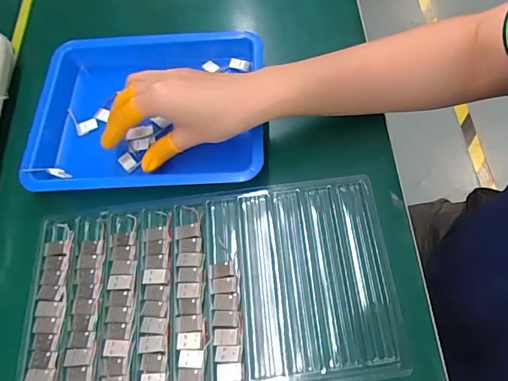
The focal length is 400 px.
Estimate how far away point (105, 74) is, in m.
0.375
